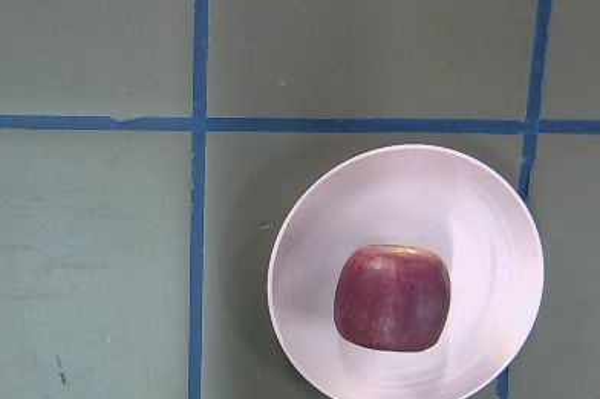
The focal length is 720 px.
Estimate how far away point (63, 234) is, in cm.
51.9
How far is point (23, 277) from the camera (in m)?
0.526
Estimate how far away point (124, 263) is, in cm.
52.4
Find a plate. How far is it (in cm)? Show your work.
Location: (466, 213)
Edge pixels: (267, 281), (544, 281)
Size in the image = 544 − 267 = 277 px
Physical size ≈ 19.5 cm
Depth = focal length × physical size / size in the image = 720 × 19.5 / 277 = 50.7 cm
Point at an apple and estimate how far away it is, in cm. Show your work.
Location: (392, 297)
Edge pixels: (336, 295), (449, 301)
Size in the image = √((449 − 336)² + (301 − 295)²) = 113 px
Physical size ≈ 7.3 cm
Depth = focal length × physical size / size in the image = 720 × 7.3 / 113 = 46.5 cm
